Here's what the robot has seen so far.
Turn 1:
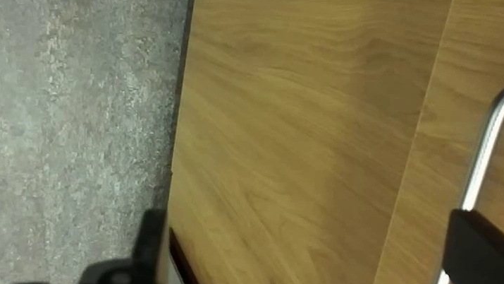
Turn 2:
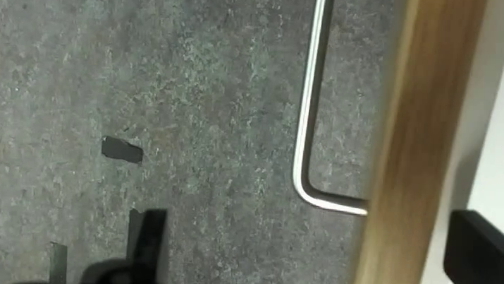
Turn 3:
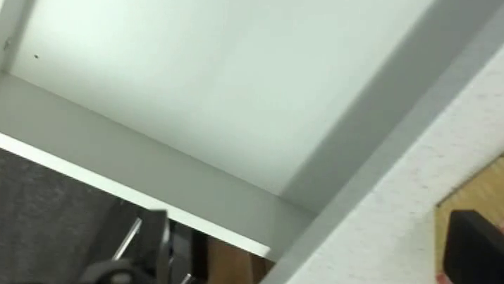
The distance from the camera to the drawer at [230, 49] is 46.3cm.
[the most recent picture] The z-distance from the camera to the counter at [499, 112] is 33.3cm.
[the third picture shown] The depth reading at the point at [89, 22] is 43.8cm.
